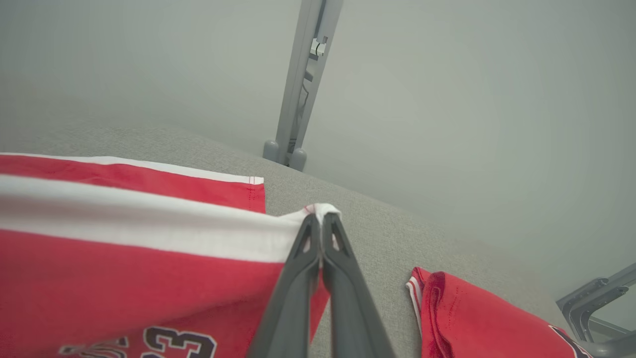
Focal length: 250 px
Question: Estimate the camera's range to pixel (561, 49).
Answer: 42.2 cm

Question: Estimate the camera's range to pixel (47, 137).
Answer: 27.2 cm

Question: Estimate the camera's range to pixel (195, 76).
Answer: 61.0 cm

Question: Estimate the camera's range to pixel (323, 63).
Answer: 54.1 cm

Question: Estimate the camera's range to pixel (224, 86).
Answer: 61.0 cm

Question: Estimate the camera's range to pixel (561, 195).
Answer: 57.4 cm

